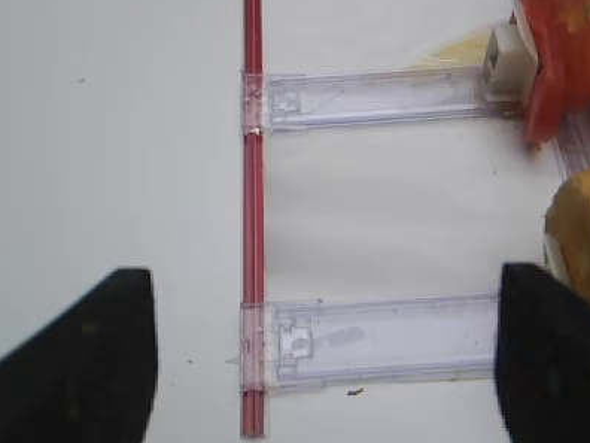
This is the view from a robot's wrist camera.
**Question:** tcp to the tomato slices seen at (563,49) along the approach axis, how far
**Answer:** 0.249 m

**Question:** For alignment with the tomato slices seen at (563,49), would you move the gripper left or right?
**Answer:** right

